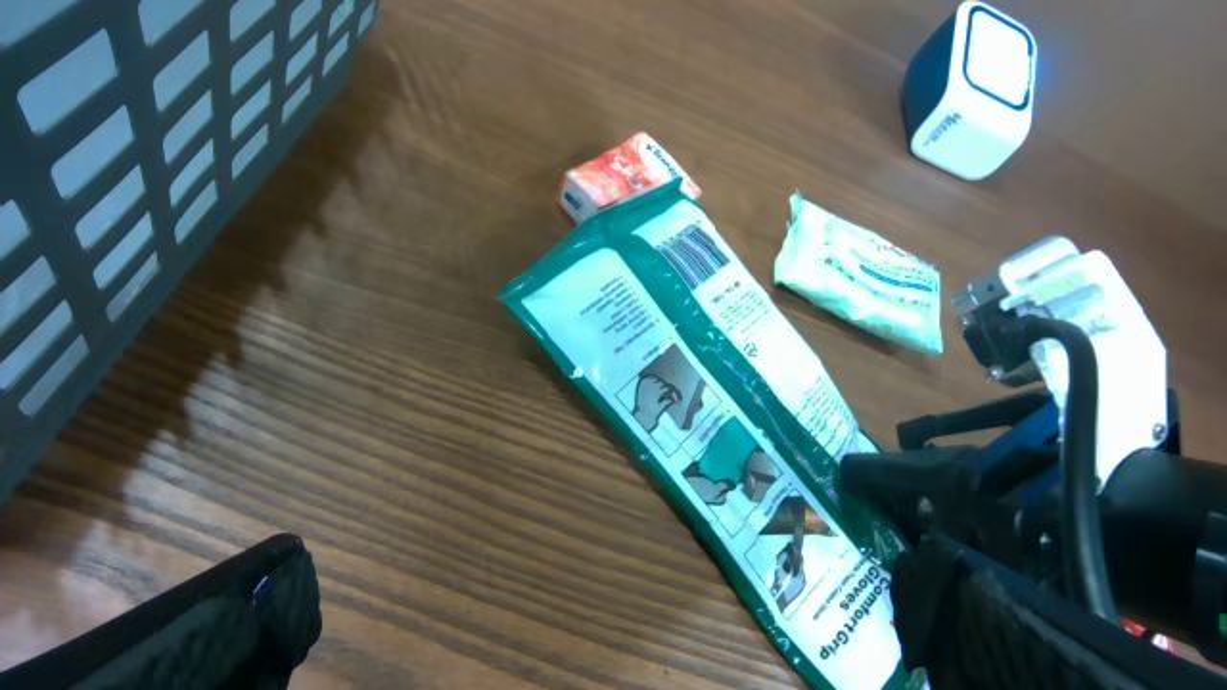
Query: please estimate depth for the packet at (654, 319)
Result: 314 mm
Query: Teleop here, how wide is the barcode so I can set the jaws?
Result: 29 mm
